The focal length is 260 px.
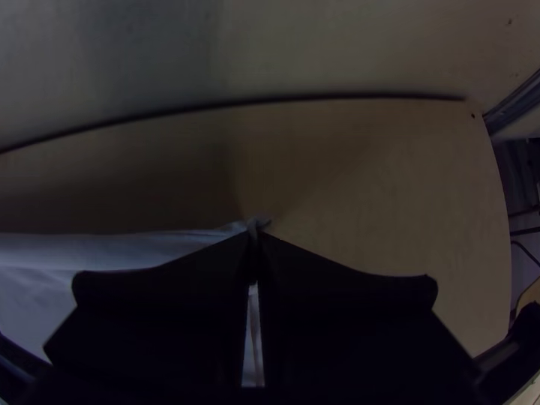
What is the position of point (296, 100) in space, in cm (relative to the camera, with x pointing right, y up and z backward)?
(2.5, 9.0, -21.6)

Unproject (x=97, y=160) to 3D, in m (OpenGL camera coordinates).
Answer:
(-0.156, 0.034, -0.194)

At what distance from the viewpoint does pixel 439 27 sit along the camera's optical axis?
0.444 ft

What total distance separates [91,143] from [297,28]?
20.6 cm

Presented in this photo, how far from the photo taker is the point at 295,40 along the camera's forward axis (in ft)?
0.514

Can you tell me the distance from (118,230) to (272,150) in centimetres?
14.4

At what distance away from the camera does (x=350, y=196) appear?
0.662 feet

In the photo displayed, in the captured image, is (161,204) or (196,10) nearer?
(196,10)

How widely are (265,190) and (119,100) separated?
6.06 inches

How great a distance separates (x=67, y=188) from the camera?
0.617 ft

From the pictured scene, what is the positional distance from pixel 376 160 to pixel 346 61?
8.7 centimetres

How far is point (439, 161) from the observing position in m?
0.212

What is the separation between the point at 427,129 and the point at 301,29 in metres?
0.160

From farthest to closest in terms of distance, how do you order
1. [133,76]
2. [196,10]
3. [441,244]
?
[441,244], [133,76], [196,10]

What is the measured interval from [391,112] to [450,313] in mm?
206

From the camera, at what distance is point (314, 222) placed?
0.197 m

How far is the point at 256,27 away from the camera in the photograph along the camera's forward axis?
140 millimetres

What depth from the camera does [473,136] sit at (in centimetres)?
22.0

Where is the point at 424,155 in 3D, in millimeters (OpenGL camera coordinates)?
(149, 40, -211)

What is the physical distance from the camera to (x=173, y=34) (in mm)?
134

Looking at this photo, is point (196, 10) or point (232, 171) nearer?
point (196, 10)

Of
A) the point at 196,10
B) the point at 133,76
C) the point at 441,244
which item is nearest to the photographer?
the point at 196,10
